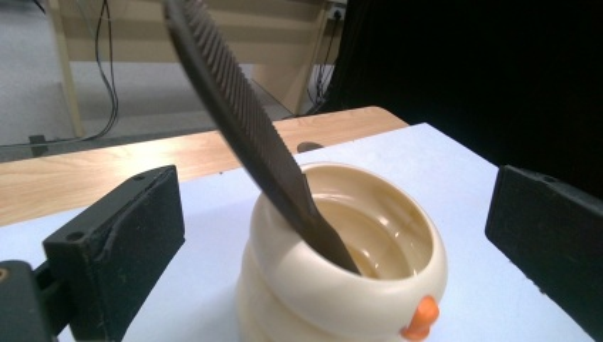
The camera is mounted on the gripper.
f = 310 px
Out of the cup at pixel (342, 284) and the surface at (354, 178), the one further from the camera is the surface at (354, 178).
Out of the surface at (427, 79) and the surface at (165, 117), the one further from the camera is the surface at (165, 117).
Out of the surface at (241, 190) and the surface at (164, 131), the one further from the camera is the surface at (164, 131).
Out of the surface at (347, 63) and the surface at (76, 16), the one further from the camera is the surface at (347, 63).
